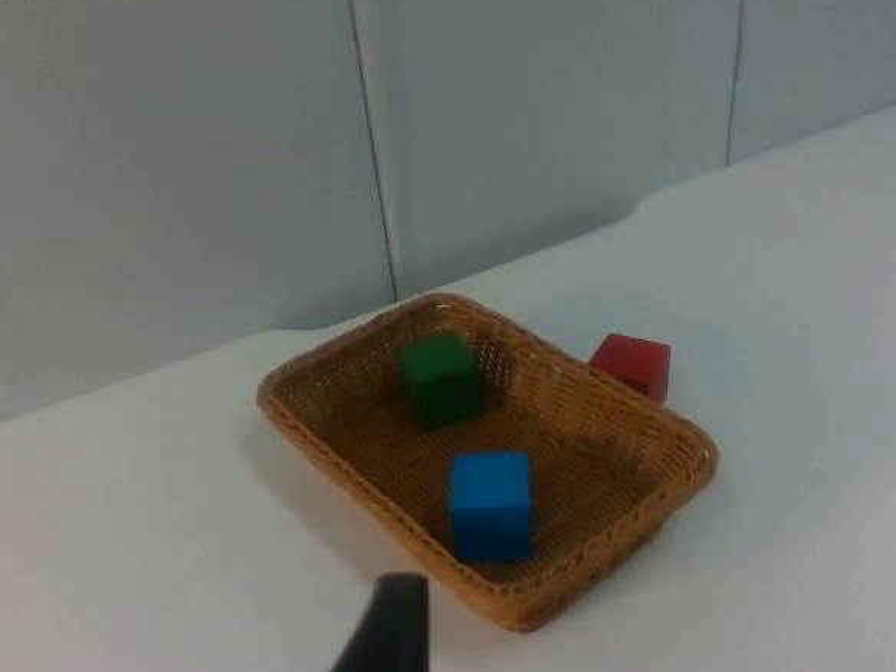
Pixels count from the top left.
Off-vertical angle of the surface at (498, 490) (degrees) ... 89 degrees
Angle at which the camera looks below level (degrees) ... 35 degrees
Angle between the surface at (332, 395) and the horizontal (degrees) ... 70 degrees
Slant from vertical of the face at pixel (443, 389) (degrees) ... 0 degrees
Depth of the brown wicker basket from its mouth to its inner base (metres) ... 0.055 meters
